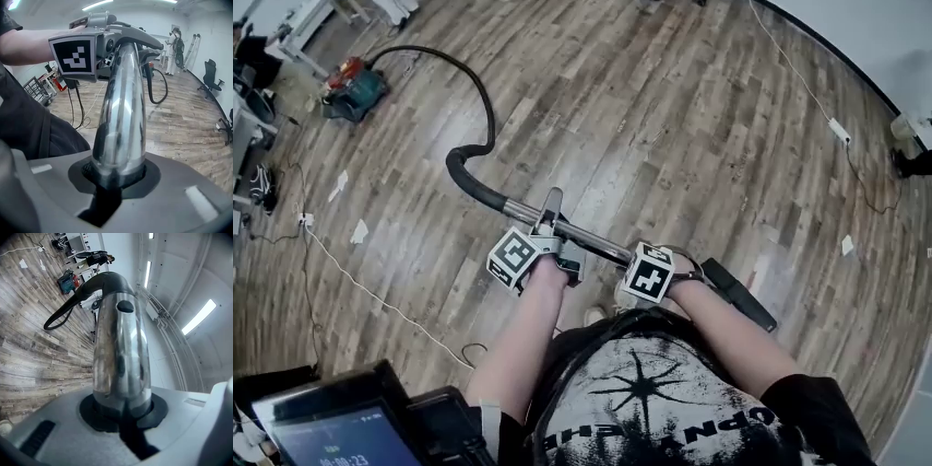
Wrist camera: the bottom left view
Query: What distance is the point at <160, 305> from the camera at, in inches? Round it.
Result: Approximately 90 in
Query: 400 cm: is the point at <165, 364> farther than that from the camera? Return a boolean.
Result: False
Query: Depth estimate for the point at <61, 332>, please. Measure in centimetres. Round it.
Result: Approximately 105 cm
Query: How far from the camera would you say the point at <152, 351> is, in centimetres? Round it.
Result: Approximately 271 cm
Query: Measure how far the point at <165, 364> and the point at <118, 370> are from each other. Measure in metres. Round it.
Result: Approximately 3.18 m
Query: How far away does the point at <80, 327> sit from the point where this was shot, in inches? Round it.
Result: Approximately 73 in
